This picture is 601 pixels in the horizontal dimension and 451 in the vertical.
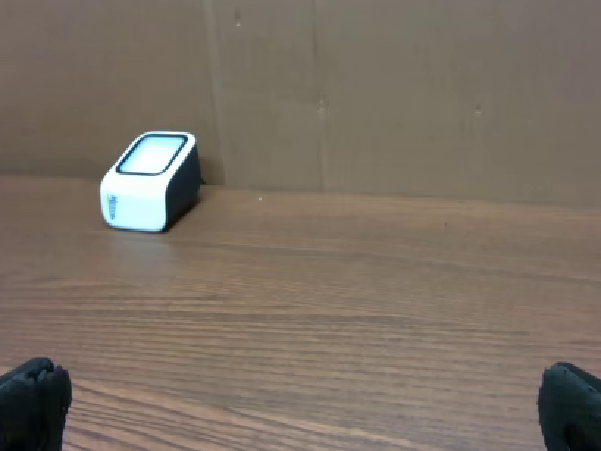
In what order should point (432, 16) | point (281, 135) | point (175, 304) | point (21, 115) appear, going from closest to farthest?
point (175, 304), point (432, 16), point (281, 135), point (21, 115)

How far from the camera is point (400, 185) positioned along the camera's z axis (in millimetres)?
625

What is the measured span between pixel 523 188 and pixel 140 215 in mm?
467

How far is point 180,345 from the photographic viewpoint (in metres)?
0.390

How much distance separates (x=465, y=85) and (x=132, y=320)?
437 millimetres

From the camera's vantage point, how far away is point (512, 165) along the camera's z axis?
22.53 inches

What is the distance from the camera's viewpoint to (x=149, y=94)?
675 millimetres

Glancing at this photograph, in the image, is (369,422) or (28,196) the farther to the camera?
(28,196)

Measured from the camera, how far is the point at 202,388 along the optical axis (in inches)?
13.69

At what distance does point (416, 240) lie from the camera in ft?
1.706

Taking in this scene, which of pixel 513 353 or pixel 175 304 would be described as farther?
pixel 175 304

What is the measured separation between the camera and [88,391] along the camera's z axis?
352 millimetres

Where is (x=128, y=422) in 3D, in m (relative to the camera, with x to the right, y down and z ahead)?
(-0.115, 0.132, 0.325)

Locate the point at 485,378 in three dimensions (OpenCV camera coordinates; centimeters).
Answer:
(13.2, 10.9, 33.9)

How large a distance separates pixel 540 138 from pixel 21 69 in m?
0.739

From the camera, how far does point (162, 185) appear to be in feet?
1.816

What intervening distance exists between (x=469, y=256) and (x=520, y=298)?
79mm

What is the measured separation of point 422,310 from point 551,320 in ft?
0.344

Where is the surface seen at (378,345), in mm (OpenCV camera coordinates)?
(61, 94, 375)

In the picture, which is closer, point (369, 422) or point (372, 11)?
point (369, 422)

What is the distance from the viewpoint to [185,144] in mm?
601

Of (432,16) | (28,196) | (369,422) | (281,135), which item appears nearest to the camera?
(369,422)

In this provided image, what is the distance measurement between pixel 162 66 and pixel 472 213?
452 millimetres
